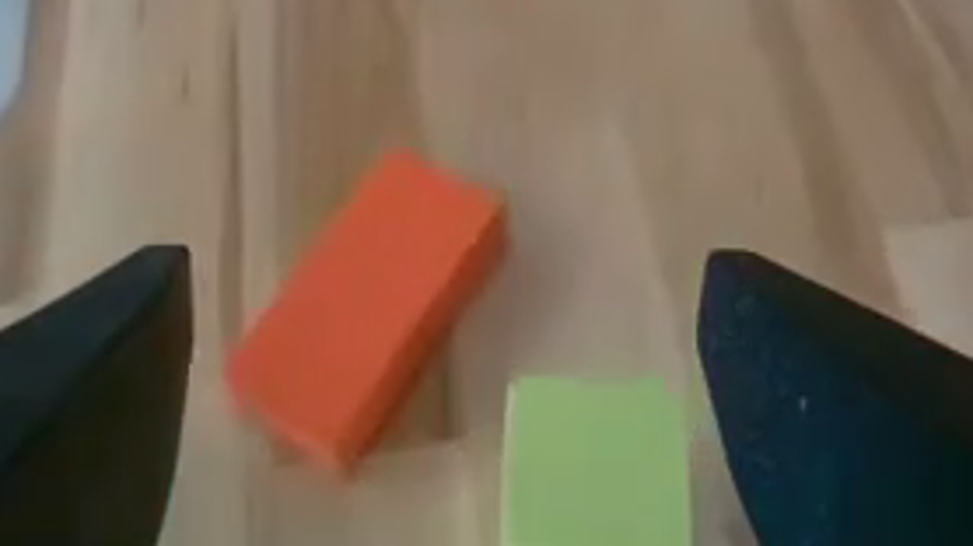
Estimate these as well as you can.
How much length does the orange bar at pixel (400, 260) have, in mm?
roughly 62 millimetres

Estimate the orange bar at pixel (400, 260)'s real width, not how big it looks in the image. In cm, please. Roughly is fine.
roughly 3 centimetres

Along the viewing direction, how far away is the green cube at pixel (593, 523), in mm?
roughly 181 millimetres

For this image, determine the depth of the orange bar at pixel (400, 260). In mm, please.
roughly 229 millimetres

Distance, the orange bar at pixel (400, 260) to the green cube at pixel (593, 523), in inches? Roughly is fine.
roughly 3 inches

